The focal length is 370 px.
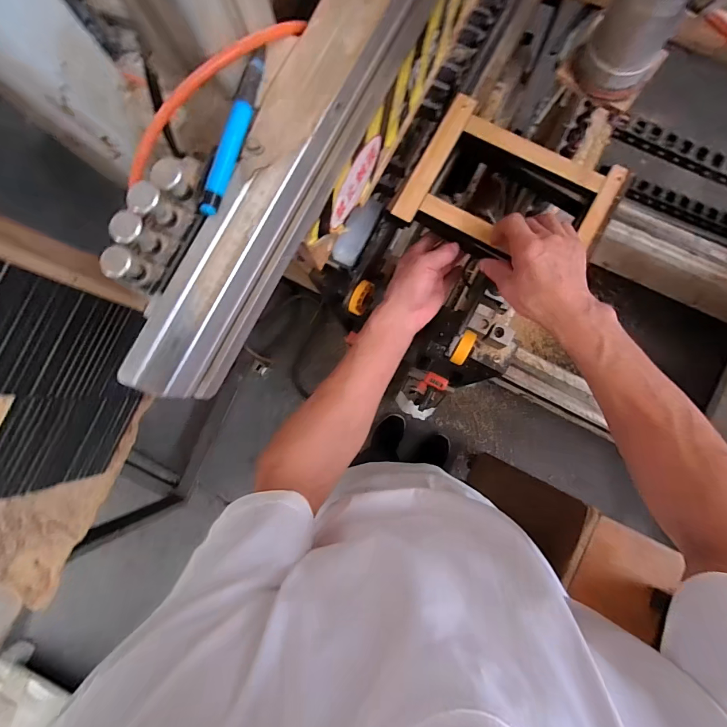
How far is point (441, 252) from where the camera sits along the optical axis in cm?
44.8

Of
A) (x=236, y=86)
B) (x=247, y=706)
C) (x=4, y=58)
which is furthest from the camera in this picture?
(x=4, y=58)

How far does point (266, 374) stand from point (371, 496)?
1214 mm

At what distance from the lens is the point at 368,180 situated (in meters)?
0.414

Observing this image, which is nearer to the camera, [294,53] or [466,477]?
[294,53]

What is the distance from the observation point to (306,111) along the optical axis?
0.259 metres

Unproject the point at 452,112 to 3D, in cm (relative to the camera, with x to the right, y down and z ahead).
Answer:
(11.3, -31.8, 46.6)

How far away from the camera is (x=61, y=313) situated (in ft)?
1.875

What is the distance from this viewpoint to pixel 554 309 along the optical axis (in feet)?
1.219

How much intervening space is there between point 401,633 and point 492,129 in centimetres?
53.4

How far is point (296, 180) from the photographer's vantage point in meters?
0.276

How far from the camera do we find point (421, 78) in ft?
1.338

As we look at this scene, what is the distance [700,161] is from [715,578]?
1441 mm

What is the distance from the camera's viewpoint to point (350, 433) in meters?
0.421

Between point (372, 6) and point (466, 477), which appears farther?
point (466, 477)

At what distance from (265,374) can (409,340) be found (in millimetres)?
1187

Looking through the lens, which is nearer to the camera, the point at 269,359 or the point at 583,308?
the point at 583,308

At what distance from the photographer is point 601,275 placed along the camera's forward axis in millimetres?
1500

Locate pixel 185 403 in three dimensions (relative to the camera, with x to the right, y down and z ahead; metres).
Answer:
(-0.844, 0.189, 1.741)

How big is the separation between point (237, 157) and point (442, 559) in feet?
1.077

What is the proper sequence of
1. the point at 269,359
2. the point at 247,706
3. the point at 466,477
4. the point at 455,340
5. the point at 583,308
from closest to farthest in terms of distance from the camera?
the point at 247,706 → the point at 583,308 → the point at 455,340 → the point at 466,477 → the point at 269,359

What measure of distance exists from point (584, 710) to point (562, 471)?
55.66 inches

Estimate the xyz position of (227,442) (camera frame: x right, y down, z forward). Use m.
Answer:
(-0.561, 0.326, 1.517)
